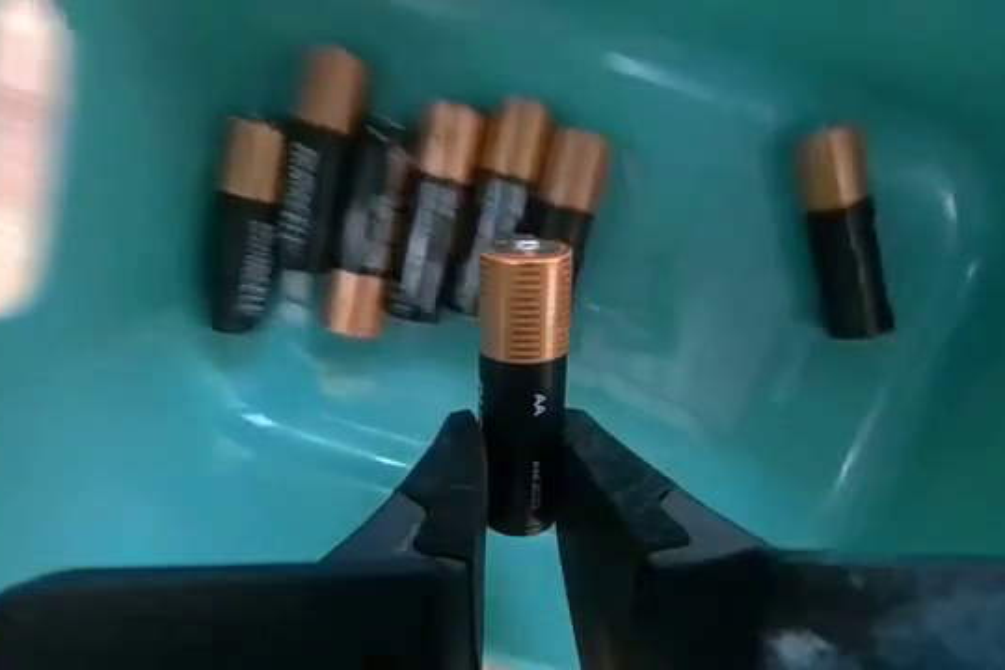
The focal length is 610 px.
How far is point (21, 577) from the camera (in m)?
0.10
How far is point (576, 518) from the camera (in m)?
0.08
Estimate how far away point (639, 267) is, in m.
0.15
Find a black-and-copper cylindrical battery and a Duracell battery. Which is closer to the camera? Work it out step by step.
Black-and-copper cylindrical battery: pixel (527, 263), depth ~ 8.9 cm
Duracell battery: pixel (324, 121), depth ~ 13.4 cm
Compare the depths: 8.9 < 13.4
Answer: black-and-copper cylindrical battery
